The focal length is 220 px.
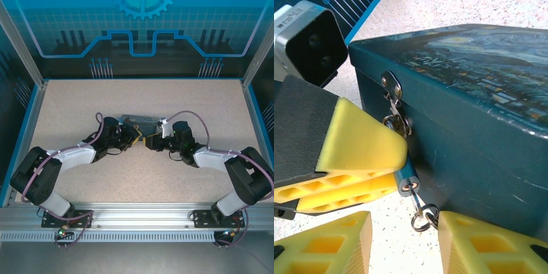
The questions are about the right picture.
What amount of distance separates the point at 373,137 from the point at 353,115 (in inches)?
0.51

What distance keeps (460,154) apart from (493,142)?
0.020 metres

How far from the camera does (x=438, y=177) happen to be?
4.13 inches

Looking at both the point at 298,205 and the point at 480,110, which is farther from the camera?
the point at 298,205

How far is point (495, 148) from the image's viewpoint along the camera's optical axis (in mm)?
64

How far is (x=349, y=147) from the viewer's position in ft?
0.299

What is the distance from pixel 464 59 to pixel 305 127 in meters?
0.077

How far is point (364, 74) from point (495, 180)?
106 millimetres

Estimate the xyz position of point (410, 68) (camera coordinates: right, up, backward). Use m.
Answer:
(0.000, 0.029, -0.095)

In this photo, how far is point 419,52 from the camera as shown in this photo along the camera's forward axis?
11.9cm

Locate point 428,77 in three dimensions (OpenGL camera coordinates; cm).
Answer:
(0.7, 2.3, -8.5)

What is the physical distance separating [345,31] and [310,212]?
657 mm

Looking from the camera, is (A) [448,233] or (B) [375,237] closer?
(A) [448,233]

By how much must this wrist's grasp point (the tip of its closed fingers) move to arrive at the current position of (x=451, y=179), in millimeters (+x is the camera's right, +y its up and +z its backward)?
(20, 18, -2)

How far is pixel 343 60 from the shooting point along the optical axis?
0.558ft

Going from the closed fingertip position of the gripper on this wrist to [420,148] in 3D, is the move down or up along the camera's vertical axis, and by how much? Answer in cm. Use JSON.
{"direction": "up", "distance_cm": 3.0}

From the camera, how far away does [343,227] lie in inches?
2.94

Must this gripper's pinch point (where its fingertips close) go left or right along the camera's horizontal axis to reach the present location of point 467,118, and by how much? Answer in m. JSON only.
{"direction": "right", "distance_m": 0.020}

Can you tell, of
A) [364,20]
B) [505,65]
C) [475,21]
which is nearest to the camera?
[505,65]

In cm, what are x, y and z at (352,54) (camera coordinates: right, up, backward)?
(-3.8, 5.4, -14.5)

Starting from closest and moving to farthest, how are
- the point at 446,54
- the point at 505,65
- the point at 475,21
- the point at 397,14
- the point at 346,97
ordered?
the point at 505,65, the point at 446,54, the point at 475,21, the point at 346,97, the point at 397,14

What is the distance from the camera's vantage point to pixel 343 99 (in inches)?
3.85

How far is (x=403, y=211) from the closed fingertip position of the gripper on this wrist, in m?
0.148

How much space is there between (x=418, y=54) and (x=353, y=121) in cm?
5.1

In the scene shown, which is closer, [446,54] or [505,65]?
[505,65]

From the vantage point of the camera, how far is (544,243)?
0.216 ft

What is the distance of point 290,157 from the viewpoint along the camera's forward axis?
0.286ft
